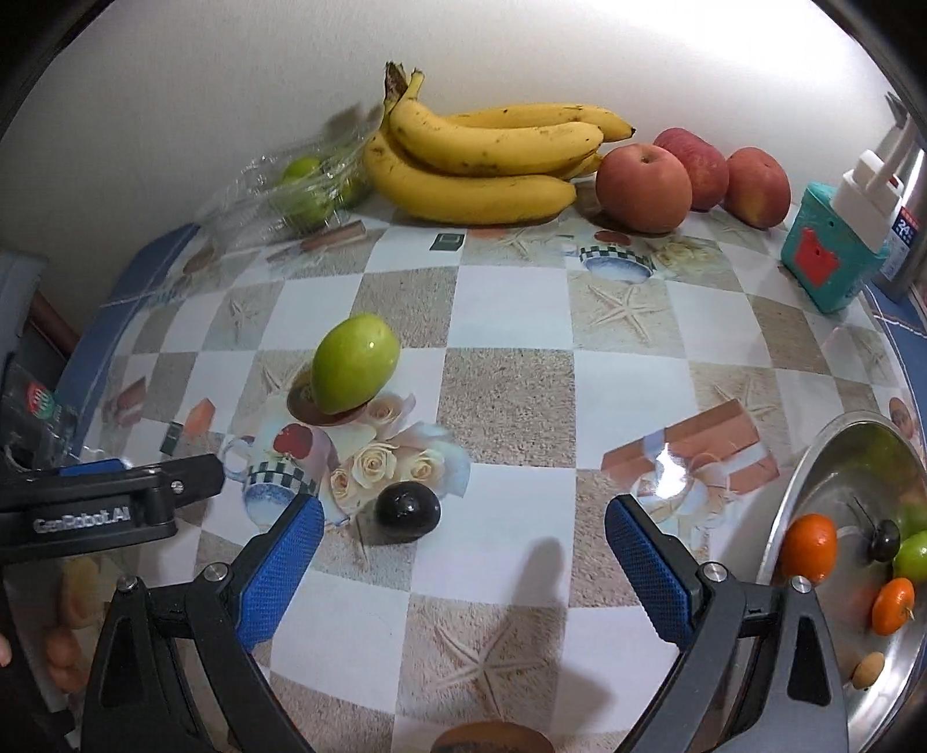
Hey, how wide's the small dark round fruit at <407, 511>? I need it in cm. Answer in a sentence. -> The breadth of the small dark round fruit at <407, 511> is about 2.6 centimeters.
The green fruit at <355, 359> vs the small dark round fruit at <407, 511>, which is nearer the lens? Answer in a sentence. -> Of the green fruit at <355, 359> and the small dark round fruit at <407, 511>, the camera is closer to the small dark round fruit.
